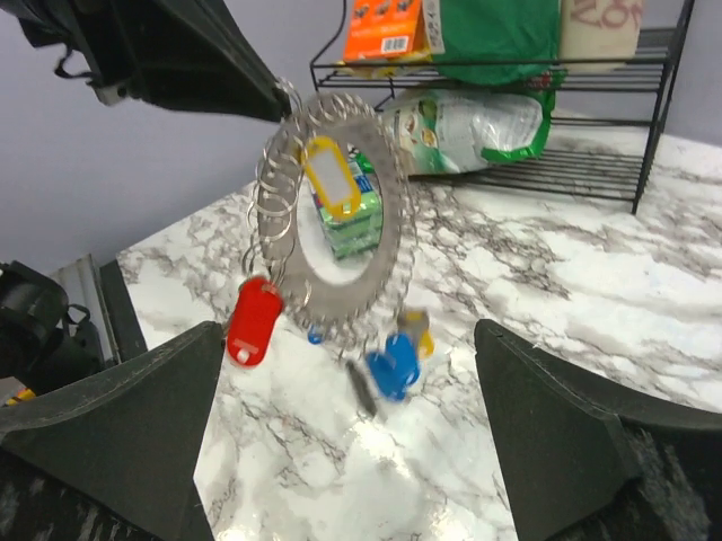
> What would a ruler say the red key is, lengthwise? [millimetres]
Looks like 49 mm.
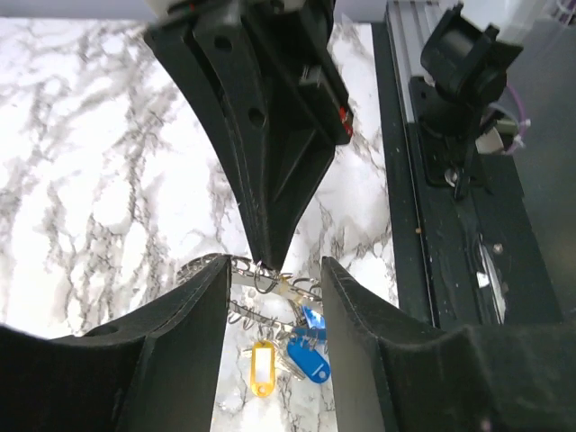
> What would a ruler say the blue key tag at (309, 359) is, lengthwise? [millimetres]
Looks like 48 mm.
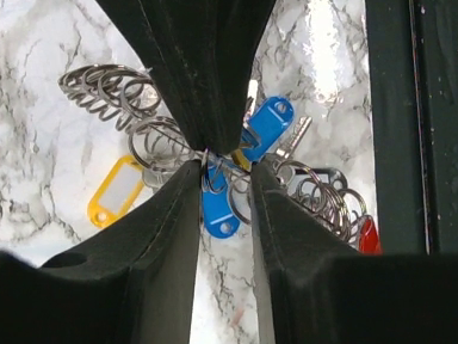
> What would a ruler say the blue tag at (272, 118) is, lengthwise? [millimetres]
Looks like 44 mm.
